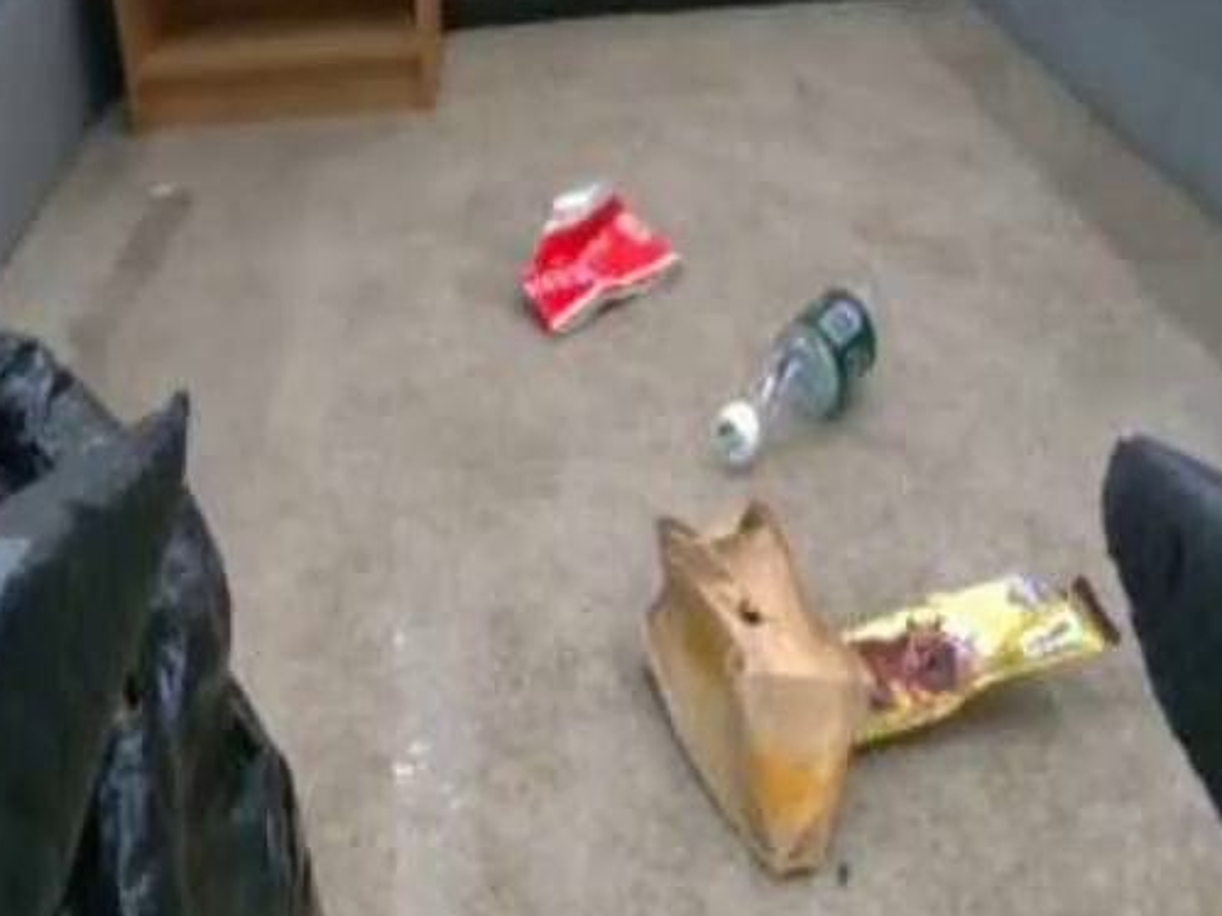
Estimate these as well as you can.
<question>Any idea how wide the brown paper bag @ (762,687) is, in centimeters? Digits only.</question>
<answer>9.8</answer>
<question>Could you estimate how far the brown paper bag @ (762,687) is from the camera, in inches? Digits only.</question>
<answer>24.8</answer>
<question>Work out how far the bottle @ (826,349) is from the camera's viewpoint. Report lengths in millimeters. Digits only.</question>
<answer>917</answer>
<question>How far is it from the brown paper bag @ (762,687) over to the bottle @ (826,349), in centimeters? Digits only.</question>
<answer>34.2</answer>
